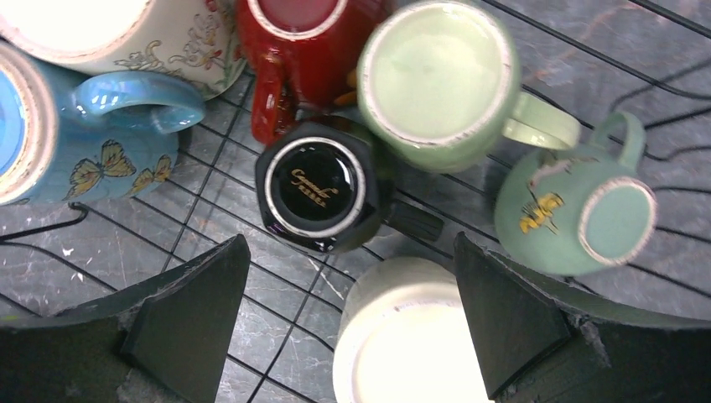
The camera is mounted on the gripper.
> Find the distance between point (225, 153) and the camera. I need it in meters. Answer in JSON.
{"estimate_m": 0.295}
> Find the distance between point (107, 95) and the camera. I need it in meters. Answer in JSON.
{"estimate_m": 0.190}
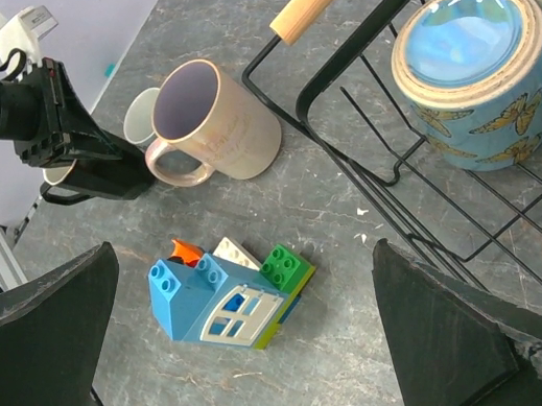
> Find the distance between point (347, 61) and the camera. I need it in meters. Answer in JSON.
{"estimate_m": 0.298}
> Find the distance between point (25, 86) and the camera. I need it in meters. Answer in JSON.
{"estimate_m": 0.423}
